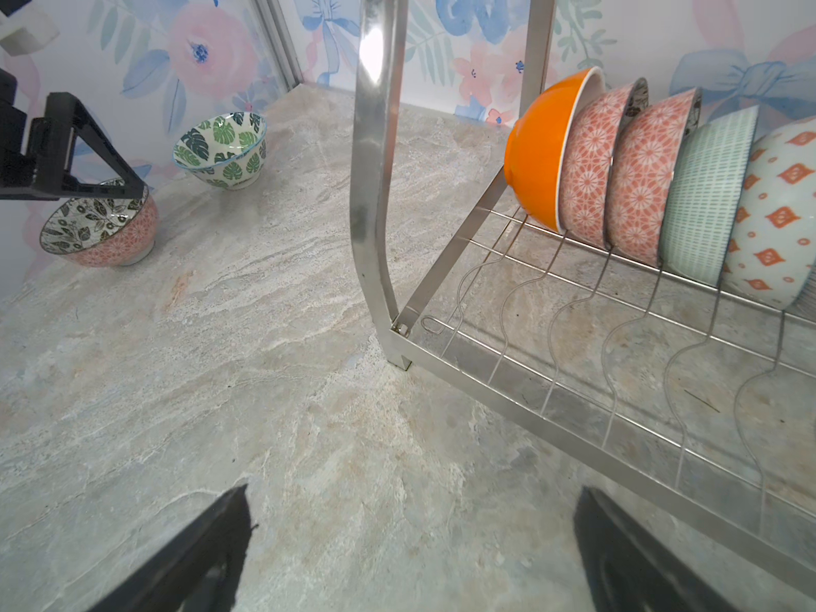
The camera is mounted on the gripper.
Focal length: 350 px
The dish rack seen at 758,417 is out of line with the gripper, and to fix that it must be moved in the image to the left.
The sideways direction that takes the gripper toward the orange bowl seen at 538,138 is right.
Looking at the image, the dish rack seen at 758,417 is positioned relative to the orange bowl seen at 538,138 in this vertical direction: down.
